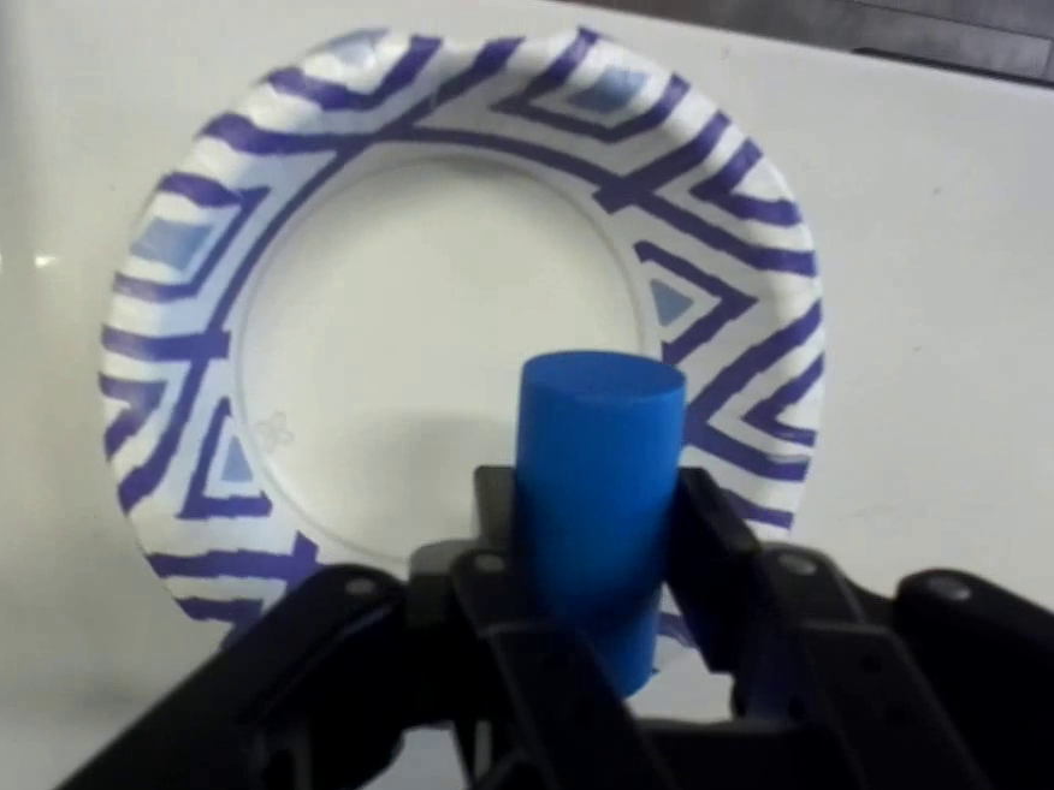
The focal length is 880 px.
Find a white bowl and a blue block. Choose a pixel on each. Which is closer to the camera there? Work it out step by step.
White bowl: at (433, 298), depth ~ 20.8 cm
Blue block: at (600, 432), depth ~ 14.7 cm
Comparison: 14.7 < 20.8
Closer: blue block
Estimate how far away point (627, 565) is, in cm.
15.4
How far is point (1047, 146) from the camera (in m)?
0.216
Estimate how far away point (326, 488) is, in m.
0.218
